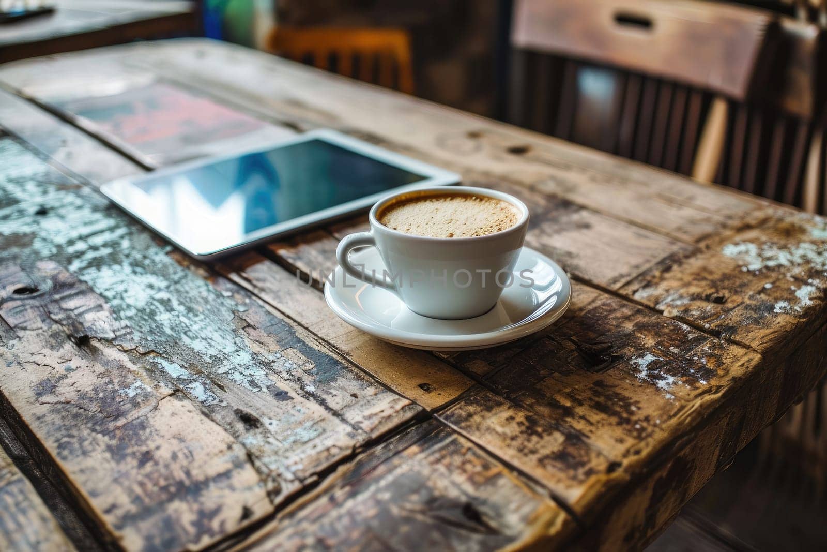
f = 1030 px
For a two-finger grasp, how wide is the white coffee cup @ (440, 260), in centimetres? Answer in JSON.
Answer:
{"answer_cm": 10.5}
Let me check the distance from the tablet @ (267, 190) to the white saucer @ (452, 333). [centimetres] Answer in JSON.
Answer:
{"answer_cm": 28.0}
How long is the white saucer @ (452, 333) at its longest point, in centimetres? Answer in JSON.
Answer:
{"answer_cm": 14.0}
